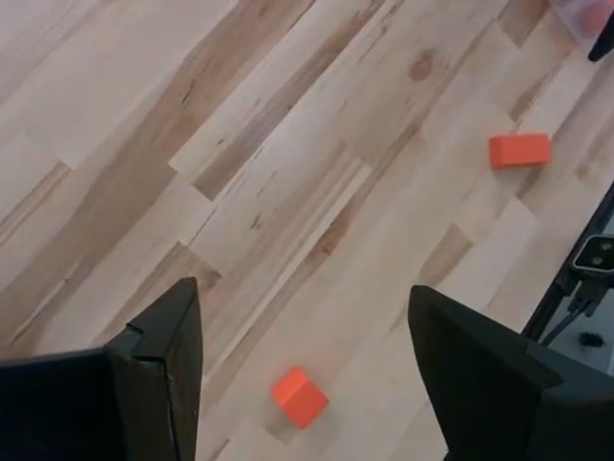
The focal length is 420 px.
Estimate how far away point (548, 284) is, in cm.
42.3
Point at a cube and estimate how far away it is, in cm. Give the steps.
Location: (298, 397)
Edge pixels: (281, 377), (315, 417)
Span in the image = √((315 − 281)² + (417 − 377)²) = 52 px
Actual span ≈ 4.0 cm
Distance from the camera = focal length × actual span ÷ span in the image = 420 × 4.0 ÷ 52 = 32.3 cm
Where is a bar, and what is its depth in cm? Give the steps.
Location: (518, 151)
Edge pixels: (488, 151), (550, 151)
Span in the image = 550 − 488 = 62 px
Actual span ≈ 6.3 cm
Distance from the camera = focal length × actual span ÷ span in the image = 420 × 6.3 ÷ 62 = 42.7 cm
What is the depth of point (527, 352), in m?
0.070
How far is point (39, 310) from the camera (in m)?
0.287
